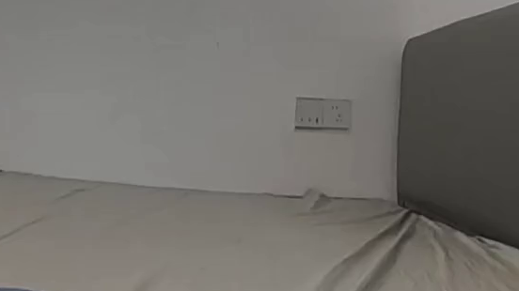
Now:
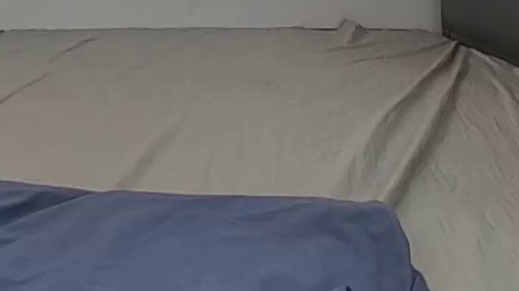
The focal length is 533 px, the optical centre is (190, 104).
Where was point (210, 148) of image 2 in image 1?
[191, 284]
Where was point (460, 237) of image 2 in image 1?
out of view
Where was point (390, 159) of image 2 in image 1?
out of view
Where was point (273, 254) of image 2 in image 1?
out of view
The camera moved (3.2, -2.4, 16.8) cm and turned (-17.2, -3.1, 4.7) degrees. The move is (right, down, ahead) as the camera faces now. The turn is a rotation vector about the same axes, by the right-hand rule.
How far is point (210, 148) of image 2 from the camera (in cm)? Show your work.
Same point in image 1: (191, 284)
Lens distortion: too large to triangulate
Estimated depth ≈ 61.2 cm
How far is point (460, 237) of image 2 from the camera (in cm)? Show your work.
Same point in image 1: out of view, so can't triangulate
Estimated depth ≈ 40.0 cm
